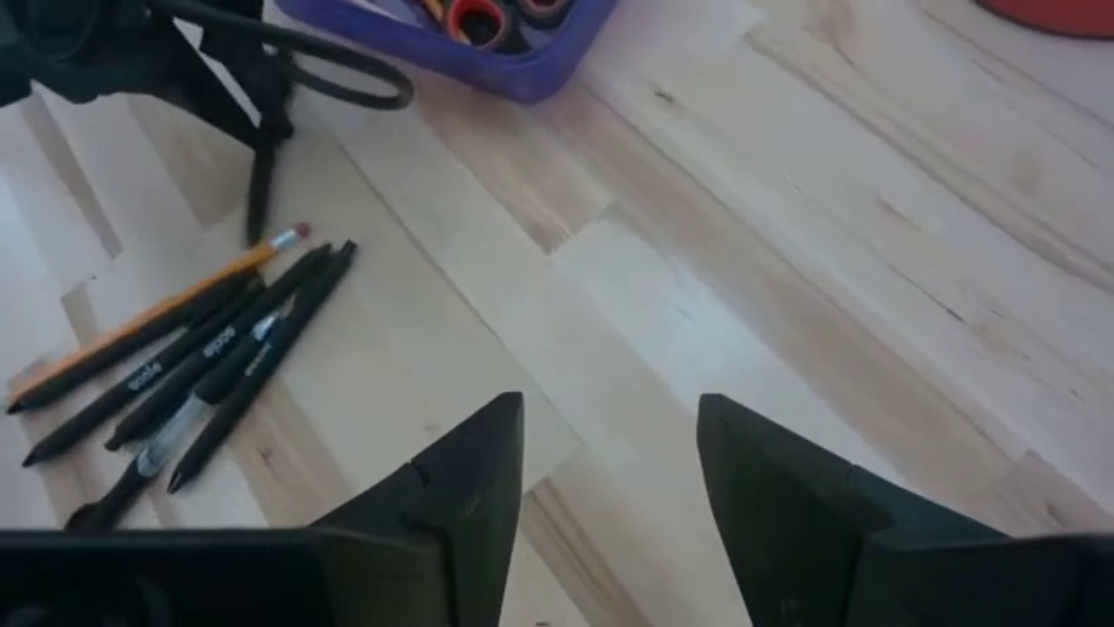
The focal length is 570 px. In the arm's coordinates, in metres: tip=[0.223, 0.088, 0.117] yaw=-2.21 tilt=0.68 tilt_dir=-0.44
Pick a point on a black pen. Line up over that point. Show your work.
Black pen: pixel (315, 293)
Where the gripper would land: (634, 458)
Offset right in the picture ≈ -0.157 m
Offset up in the picture ≈ 0.082 m
Picture right, in the arm's axes = (cos(yaw), sin(yaw)) = (cos(-2.21), sin(-2.21)) = (-0.597, -0.803)
Picture up, in the arm's axes = (-sin(yaw), cos(yaw)) = (0.803, -0.597)
Move = offset right * picture right + offset up * picture up = -0.157 * (-0.597, -0.803) + 0.082 * (0.803, -0.597) = (0.160, 0.077) m
New position = tip + move = (0.223, 0.088) + (0.160, 0.077) = (0.383, 0.165) m
Distance to move = sqrt(0.160^2 + 0.077^2) = 0.178 m
Already lined up (within 0.02 m)? 0.178 >= 0.02, so no
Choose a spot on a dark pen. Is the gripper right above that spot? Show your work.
Dark pen: pixel (161, 364)
Where the gripper would land: (634, 458)
Offset right in the picture ≈ -0.239 m
Offset up in the picture ≈ 0.047 m
Picture right, in the arm's axes = (cos(yaw), sin(yaw)) = (cos(-2.21), sin(-2.21)) = (-0.597, -0.803)
Picture up, in the arm's axes = (-sin(yaw), cos(yaw)) = (0.803, -0.597)
Move = offset right * picture right + offset up * picture up = -0.239 * (-0.597, -0.803) + 0.047 * (0.803, -0.597) = (0.180, 0.164) m
New position = tip + move = (0.223, 0.088) + (0.180, 0.164) = (0.403, 0.252) m
Distance to move = sqrt(0.180^2 + 0.164^2) = 0.244 m
Lined up (within 0.02 m)? 0.244 >= 0.02, so no
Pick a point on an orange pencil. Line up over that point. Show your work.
Orange pencil: pixel (284, 241)
Where the gripper would land: (634, 458)
Offset right in the picture ≈ -0.183 m
Offset up in the picture ≈ 0.114 m
Picture right, in the arm's axes = (cos(yaw), sin(yaw)) = (cos(-2.21), sin(-2.21)) = (-0.597, -0.803)
Picture up, in the arm's axes = (-sin(yaw), cos(yaw)) = (0.803, -0.597)
Move = offset right * picture right + offset up * picture up = -0.183 * (-0.597, -0.803) + 0.114 * (0.803, -0.597) = (0.201, 0.079) m
New position = tip + move = (0.223, 0.088) + (0.201, 0.079) = (0.424, 0.167) m
Distance to move = sqrt(0.201^2 + 0.079^2) = 0.216 m
Already lined up (within 0.02 m)? 0.216 >= 0.02, so no
